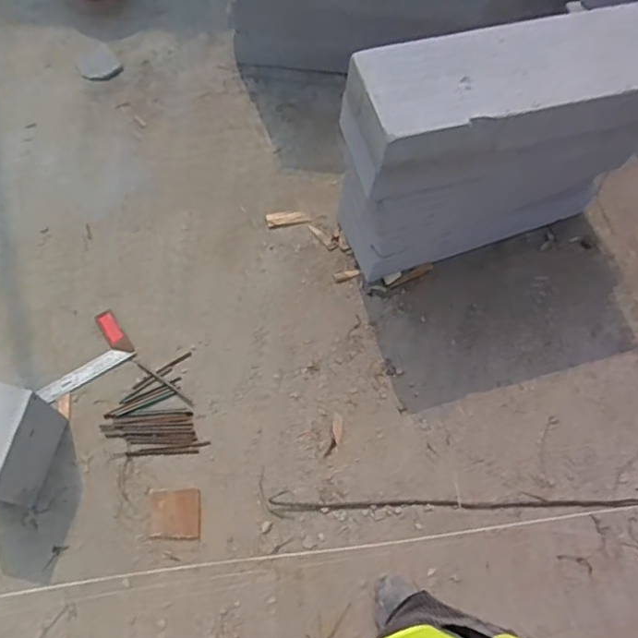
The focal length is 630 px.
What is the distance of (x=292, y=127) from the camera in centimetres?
173.2

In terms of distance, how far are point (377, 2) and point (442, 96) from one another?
22.72 inches

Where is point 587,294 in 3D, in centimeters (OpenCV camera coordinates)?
(64.3, -5.7, 153.2)

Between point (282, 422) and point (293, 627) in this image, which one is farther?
point (282, 422)

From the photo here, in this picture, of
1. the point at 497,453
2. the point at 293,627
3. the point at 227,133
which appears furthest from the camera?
the point at 227,133

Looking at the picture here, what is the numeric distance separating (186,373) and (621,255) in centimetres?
110.2

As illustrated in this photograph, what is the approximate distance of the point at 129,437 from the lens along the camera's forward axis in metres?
1.362

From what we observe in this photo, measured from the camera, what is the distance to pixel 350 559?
1286mm

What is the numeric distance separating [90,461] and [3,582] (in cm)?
28.8

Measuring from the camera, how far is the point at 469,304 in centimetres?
151.6

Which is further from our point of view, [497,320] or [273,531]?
[497,320]

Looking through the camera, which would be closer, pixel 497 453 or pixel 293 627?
pixel 293 627

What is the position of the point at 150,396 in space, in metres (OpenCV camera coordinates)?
(-0.379, 0.175, 1.397)

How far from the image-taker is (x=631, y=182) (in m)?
1.679

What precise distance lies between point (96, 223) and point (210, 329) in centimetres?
39.8

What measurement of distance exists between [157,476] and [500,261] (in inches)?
37.61

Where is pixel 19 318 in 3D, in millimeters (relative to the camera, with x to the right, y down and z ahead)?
(-691, 0, 1445)

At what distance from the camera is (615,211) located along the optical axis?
163.6 centimetres

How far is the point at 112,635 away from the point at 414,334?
903mm

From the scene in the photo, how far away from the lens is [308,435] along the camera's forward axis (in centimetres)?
138.0

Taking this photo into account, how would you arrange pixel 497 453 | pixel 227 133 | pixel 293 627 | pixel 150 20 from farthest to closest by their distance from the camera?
pixel 150 20 → pixel 227 133 → pixel 497 453 → pixel 293 627

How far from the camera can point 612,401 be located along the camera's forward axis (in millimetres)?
1438

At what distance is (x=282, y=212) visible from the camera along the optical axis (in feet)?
5.183
